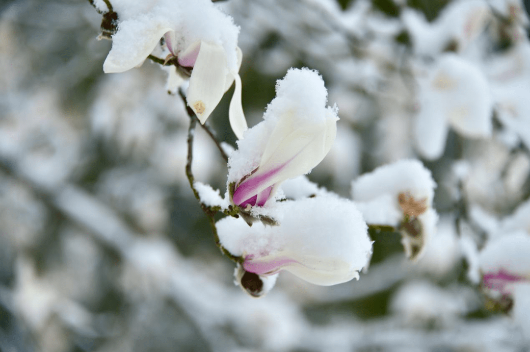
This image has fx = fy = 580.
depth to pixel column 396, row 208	478 millimetres.
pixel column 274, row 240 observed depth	374 millimetres.
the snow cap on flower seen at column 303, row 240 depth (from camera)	357 millimetres.
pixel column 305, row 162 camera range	338 millimetres.
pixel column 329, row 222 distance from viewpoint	357 millimetres.
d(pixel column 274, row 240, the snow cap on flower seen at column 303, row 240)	24 millimetres.
